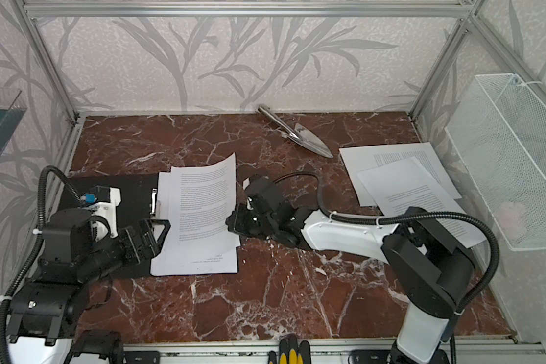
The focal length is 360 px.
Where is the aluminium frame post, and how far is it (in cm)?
(62, 93), 117.4 cm
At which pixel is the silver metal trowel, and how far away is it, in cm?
(297, 133), 117.6 cm
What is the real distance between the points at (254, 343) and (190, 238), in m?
0.287
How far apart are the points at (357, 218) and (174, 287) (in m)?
0.495
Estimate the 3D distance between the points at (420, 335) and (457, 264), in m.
0.174
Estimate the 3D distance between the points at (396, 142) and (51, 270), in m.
1.051
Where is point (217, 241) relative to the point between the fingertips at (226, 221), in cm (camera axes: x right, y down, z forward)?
-2.3, 5.9, 2.7
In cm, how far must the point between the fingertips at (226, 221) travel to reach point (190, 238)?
11.1
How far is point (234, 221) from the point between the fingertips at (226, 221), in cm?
11.1
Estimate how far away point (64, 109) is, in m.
1.231
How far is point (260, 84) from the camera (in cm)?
119.7
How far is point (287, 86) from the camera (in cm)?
120.8
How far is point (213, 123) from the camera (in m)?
1.220
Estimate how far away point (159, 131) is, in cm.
120.0
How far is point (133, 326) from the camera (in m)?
0.815
